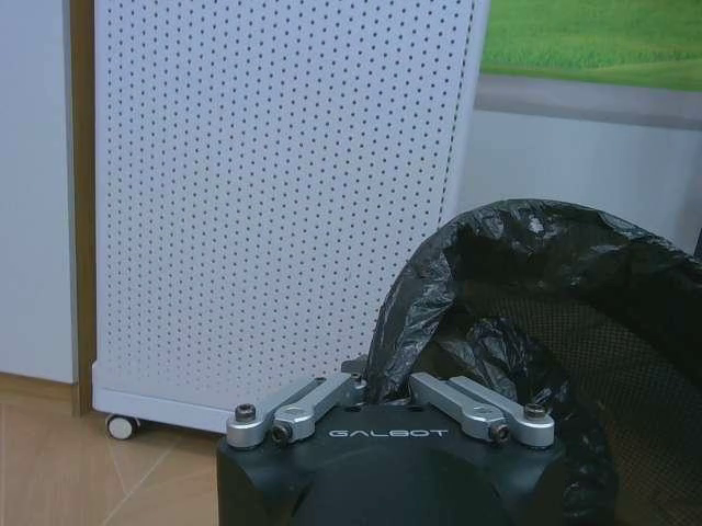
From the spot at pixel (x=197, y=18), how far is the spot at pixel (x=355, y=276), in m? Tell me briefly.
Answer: Close to 0.422 meters.
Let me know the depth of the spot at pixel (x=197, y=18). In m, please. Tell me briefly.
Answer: About 0.590 meters from the camera.
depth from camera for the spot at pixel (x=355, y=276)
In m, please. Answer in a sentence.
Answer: The depth is 0.637 meters.
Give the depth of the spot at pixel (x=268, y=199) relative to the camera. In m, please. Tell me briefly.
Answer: Around 0.631 meters.
